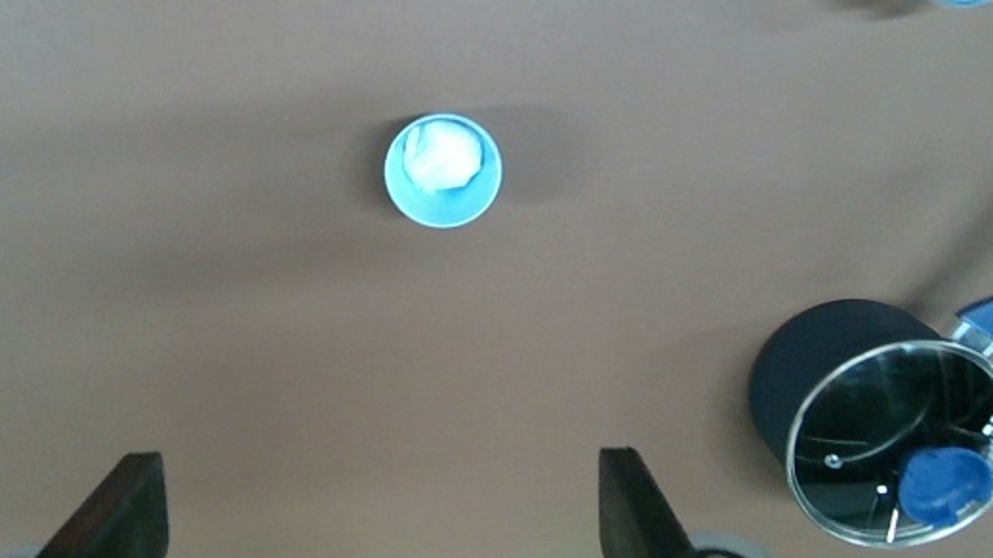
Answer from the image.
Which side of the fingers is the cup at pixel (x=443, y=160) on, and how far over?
Estimate: 0.8 inches to the right.
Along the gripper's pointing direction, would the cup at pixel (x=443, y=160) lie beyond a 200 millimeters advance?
Yes
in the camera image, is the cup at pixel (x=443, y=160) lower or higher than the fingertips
The cup at pixel (x=443, y=160) is higher in the camera image.
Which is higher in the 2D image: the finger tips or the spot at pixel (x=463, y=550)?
The finger tips are higher in the 2D image.
